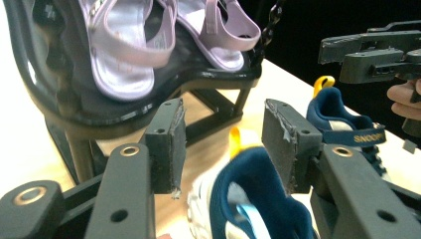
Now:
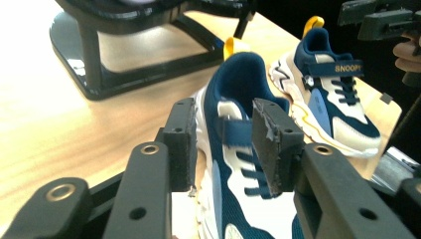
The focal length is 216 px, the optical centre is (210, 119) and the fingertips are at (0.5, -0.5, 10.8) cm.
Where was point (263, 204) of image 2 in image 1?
out of view
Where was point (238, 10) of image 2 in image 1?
[242, 80]
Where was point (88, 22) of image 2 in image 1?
[79, 136]
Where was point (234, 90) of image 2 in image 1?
[244, 181]
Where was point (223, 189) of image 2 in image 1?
out of view
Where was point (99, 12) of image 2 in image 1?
[89, 121]
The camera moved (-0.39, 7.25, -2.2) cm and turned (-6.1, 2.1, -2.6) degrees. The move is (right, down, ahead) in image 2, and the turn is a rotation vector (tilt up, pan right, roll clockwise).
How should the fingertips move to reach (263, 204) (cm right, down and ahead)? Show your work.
In image 1: out of view, so can't triangulate
Depth by eye ≈ 16.2 cm
Right of the camera = (x - centre x) * depth / focal length = (263 - 210) * 16.2 / 216 = 4.0 cm
Down from the camera = (y - centre y) * depth / focal length = (204 - 119) * 16.2 / 216 = 6.4 cm
Offset = (right, down, depth) - fingertips = (4.0, 6.4, 16.2) - (0.5, -0.5, 10.8) = (3.5, 6.9, 5.4) cm
Between the fingers? no
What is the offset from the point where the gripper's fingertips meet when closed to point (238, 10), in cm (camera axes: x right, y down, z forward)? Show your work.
In image 1: (242, 80)
Lens distortion: small
Without the rotation = (242, 80) rotated by (6.1, -2.1, 2.6) degrees = (237, 57)
Parallax in y = 57 - 10 = 47 px
Pixels from centre = 57 - 119 = -62 px
Depth = (focal length * move down - pixels from centre * move ahead) / parallax = (216 * 7.25 - (-62) * (-2.2)) / 47 = (1566 - 136.4) / 47 = 1429.6 / 47 = 30.4 cm
Right of the camera = (x - centre x) * depth / focal length = (238 - 210) * 30.4 / 216 = 3.9 cm
Down from the camera = (y - centre y) * depth / focal length = (10 - 119) * 30.4 / 216 = -15.3 cm
Offset = (right, down, depth) - fingertips = (3.9, -15.3, 30.4) - (0.5, -0.5, 10.8) = (3.4, -14.8, 19.6) cm
Between the fingers? no
